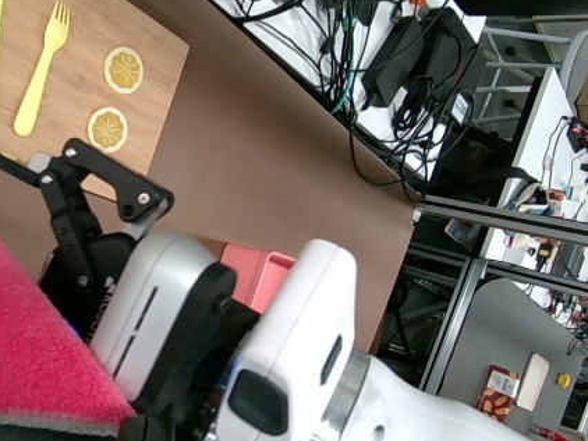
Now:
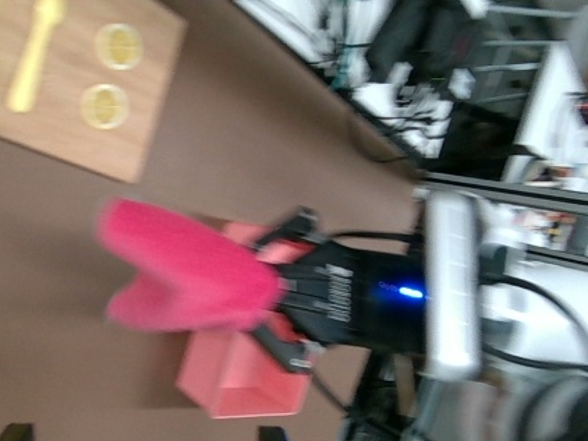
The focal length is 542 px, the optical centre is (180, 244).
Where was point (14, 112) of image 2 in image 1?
[18, 135]
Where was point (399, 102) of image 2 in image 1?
[399, 126]
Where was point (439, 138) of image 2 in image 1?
[435, 161]
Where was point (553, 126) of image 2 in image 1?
[549, 149]
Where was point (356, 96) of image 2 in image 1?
[355, 120]
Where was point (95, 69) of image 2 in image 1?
[101, 92]
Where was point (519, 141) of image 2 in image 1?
[517, 164]
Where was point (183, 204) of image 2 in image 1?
[183, 227]
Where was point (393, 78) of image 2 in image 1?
[394, 103]
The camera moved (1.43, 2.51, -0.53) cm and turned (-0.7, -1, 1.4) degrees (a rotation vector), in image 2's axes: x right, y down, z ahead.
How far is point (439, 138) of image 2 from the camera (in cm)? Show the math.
Match in image 1: (435, 161)
Lens distortion: small
With the camera's turn undone = (435, 161) rotated by (0.7, 1, -1.4) degrees = (445, 147)
Parallax in y = 147 - 138 = 9 px, too small to triangulate
Depth by eye ≈ 139.8 cm
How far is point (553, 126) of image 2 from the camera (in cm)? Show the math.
Match in image 1: (549, 149)
Lens distortion: small
With the camera's turn undone = (549, 149) rotated by (0.7, 1, -1.4) degrees = (561, 132)
Parallax in x = 561 - 553 = 8 px, too small to triangulate
Depth by eye ≈ 208.2 cm
